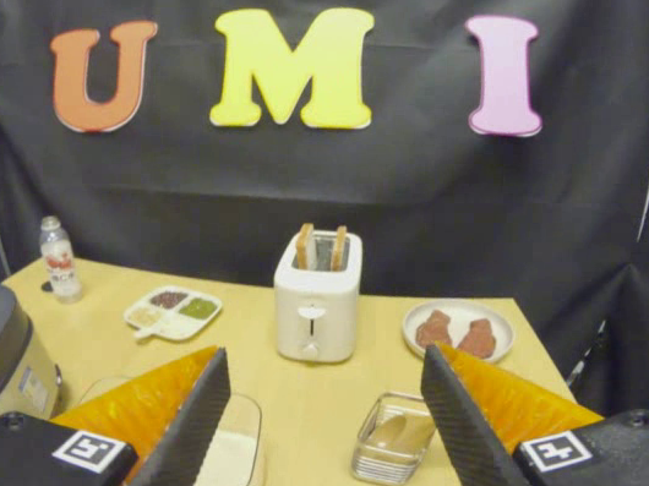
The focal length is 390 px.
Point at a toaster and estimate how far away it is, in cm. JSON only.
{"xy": [314, 293], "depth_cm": 53.9}
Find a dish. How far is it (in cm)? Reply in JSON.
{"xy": [461, 311], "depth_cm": 70.9}
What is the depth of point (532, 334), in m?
0.63
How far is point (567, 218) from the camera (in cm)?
82.4
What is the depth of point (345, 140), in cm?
85.2
